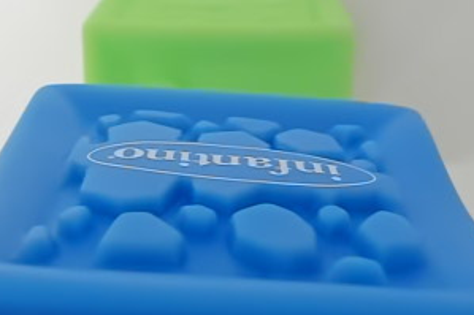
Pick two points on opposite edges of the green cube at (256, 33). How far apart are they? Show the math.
Actual size ≈ 5.1 cm
Endpoints: (86, 23), (352, 39)
Apparent size = √((352 − 86)² + (39 − 23)²) = 266 px
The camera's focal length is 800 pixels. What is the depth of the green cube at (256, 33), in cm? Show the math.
Distance from the camera = focal length × actual size / apparent size = 800 × 5.1 / 266 = 15.3 cm
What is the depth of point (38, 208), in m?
0.081
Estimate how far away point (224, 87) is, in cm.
15.5
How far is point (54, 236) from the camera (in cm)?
7.7
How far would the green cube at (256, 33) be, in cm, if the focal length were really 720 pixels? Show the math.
Distance from the camera = focal length × actual size / apparent size = 720 × 5.1 / 266 = 13.8 cm
